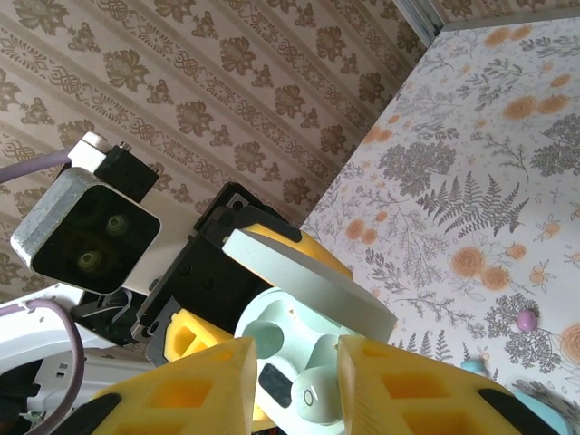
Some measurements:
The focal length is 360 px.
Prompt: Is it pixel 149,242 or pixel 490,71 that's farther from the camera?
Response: Pixel 490,71

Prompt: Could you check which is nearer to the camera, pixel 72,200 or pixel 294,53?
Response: Pixel 72,200

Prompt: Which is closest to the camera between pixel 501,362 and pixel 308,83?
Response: Pixel 501,362

